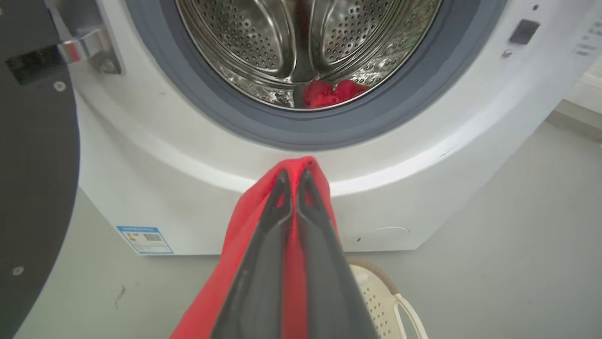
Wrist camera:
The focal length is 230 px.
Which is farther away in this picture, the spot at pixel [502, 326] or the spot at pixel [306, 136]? spot at pixel [502, 326]
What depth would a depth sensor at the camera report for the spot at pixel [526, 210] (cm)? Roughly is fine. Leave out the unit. 70
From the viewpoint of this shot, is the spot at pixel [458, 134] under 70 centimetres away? Yes
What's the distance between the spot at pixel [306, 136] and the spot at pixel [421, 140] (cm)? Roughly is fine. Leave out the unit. 16
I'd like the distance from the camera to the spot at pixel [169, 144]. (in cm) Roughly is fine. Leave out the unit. 29
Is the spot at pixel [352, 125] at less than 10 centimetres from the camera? No
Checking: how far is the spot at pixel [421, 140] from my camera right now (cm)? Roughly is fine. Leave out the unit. 32
